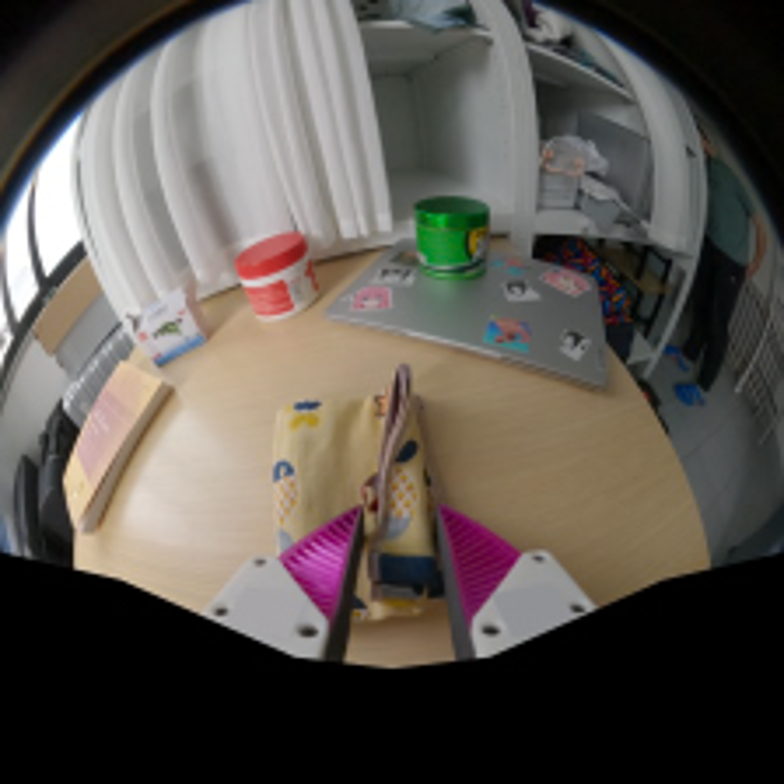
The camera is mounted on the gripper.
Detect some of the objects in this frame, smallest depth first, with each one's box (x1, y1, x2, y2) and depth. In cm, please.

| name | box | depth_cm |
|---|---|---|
| silver laptop | [326, 242, 606, 388] | 29.0 |
| green jar | [416, 196, 490, 280] | 30.3 |
| white jar with red lid | [234, 231, 318, 322] | 32.5 |
| small white box | [130, 287, 206, 368] | 33.1 |

